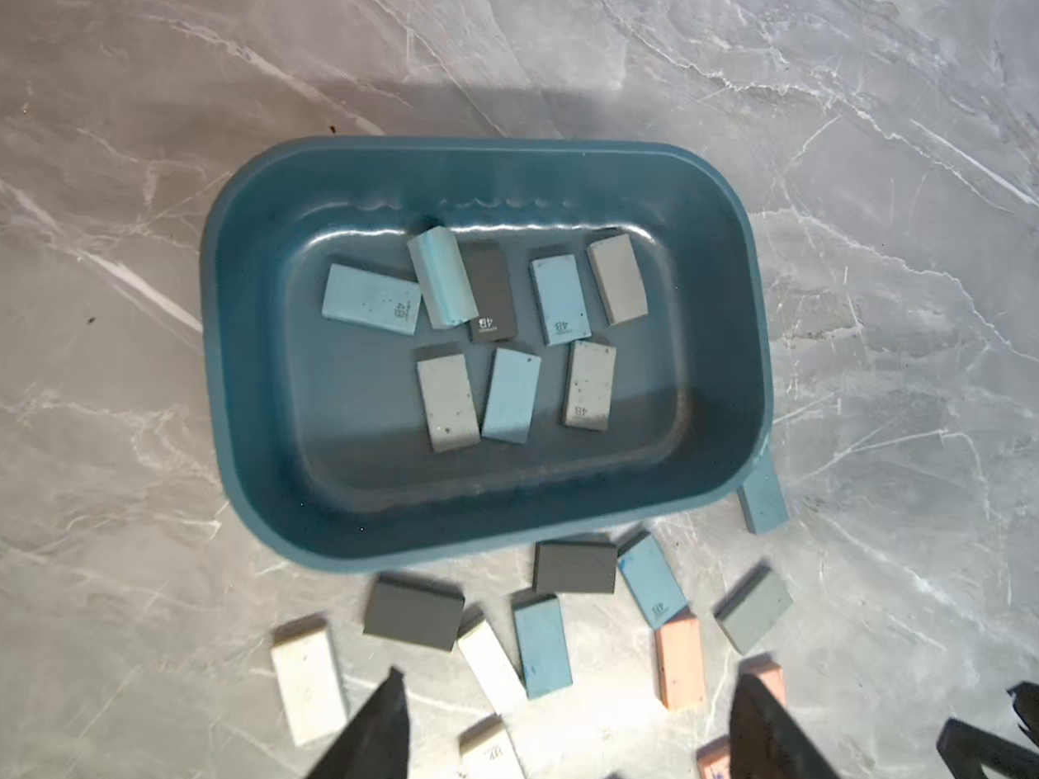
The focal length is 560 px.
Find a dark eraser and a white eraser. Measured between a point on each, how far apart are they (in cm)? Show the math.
Dark eraser: pixel (413, 613), depth ≈ 27.5 cm
White eraser: pixel (303, 654), depth ≈ 26.0 cm
Gap across the image ≈ 4.9 cm
Depth gap = 27.5 − 26.0 = 1.5 cm
Distance = √(gap across the image² + depth gap²) = √(4.9² + 1.5²) = 5.1 cm
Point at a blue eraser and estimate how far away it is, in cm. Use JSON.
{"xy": [369, 300], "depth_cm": 27.5}
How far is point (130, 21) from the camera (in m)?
0.27
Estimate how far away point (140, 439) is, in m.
0.26
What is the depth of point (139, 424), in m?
0.26
